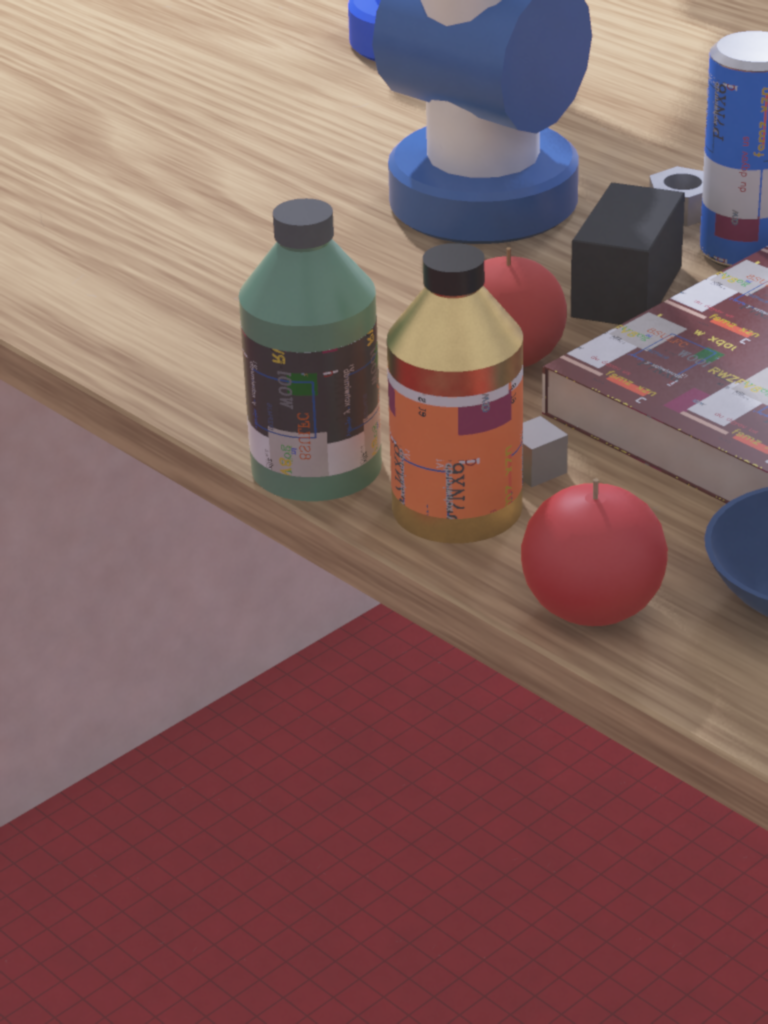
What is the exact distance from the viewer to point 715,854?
7.266 feet

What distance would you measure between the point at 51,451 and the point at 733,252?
906 millimetres

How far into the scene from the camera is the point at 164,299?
4.567 ft

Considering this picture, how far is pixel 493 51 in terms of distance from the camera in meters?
1.367

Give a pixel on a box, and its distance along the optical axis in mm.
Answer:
(626, 253), 1322 mm

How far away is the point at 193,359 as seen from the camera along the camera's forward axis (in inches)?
52.40

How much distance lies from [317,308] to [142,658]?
122.5 cm

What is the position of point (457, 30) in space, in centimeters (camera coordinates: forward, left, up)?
(138.1, -4.4, 28.6)

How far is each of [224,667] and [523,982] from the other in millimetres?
519

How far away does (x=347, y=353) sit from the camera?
3.814 ft

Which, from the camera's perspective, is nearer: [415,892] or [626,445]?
[626,445]

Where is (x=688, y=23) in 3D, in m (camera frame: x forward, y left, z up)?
(1.726, -0.226, 0.363)

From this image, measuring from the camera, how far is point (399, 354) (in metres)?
1.125

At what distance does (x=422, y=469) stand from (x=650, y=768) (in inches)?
48.45

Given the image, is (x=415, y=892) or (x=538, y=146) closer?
(x=538, y=146)

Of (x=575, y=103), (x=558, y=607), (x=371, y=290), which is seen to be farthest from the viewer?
(x=575, y=103)

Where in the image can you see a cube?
[543,451]

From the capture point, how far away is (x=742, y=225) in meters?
1.380

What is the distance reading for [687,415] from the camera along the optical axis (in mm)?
1205
